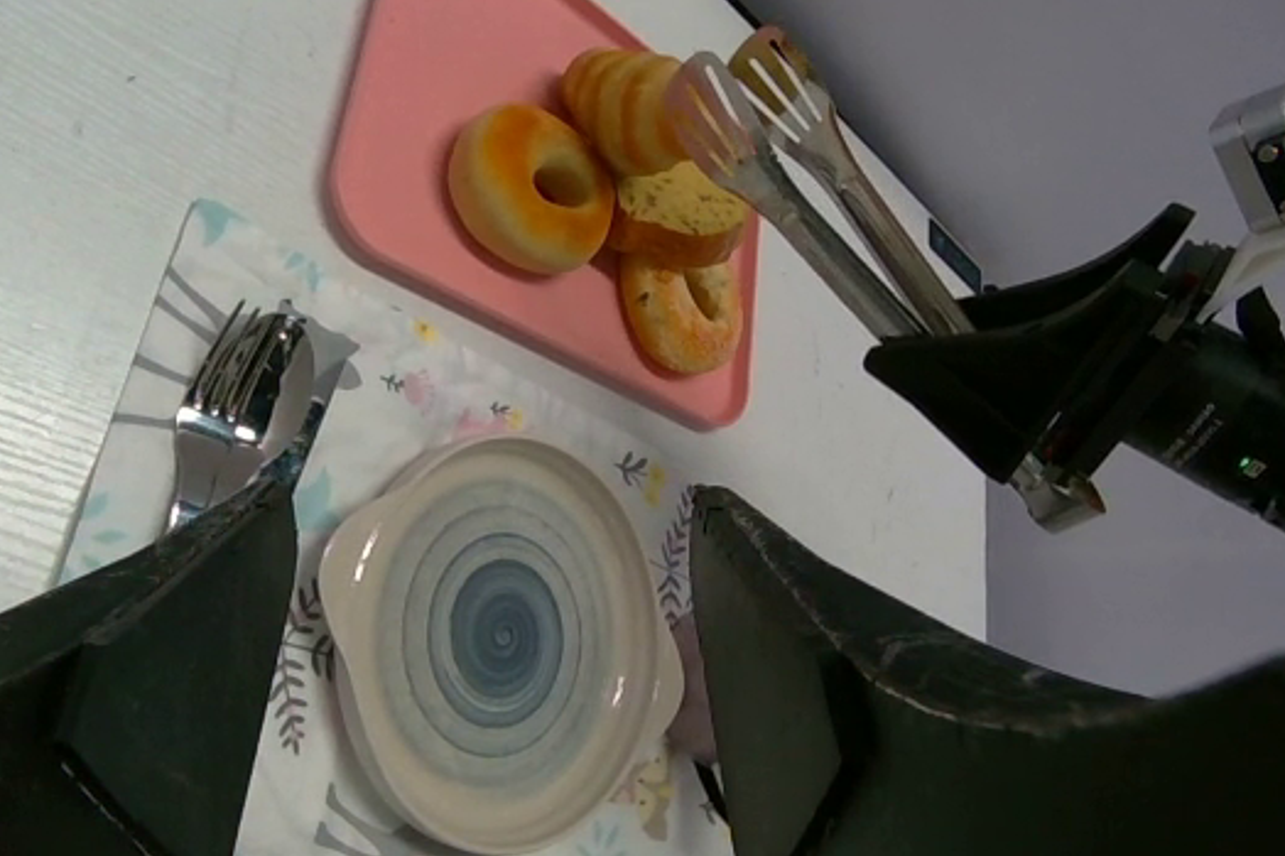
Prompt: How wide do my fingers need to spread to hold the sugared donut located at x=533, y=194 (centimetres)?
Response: 9.3

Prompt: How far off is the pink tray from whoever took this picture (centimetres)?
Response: 51.7

